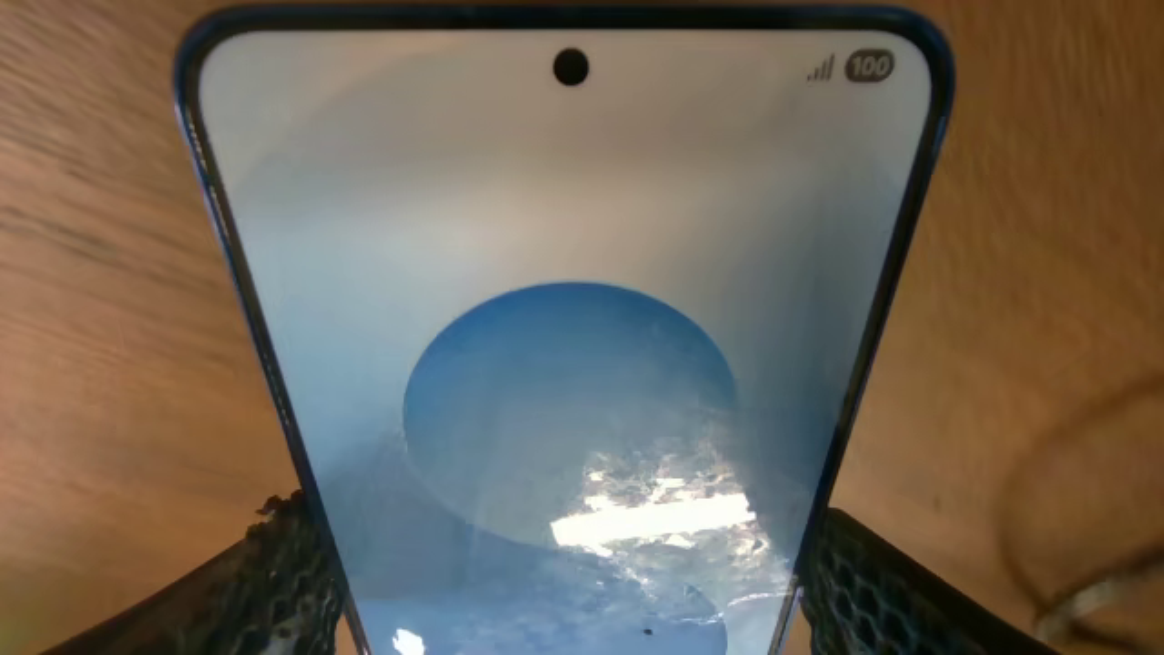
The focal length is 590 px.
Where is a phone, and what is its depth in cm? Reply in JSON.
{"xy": [564, 208], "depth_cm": 7.0}
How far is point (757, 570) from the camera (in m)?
0.098
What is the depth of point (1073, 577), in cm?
21.4
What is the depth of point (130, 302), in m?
0.128
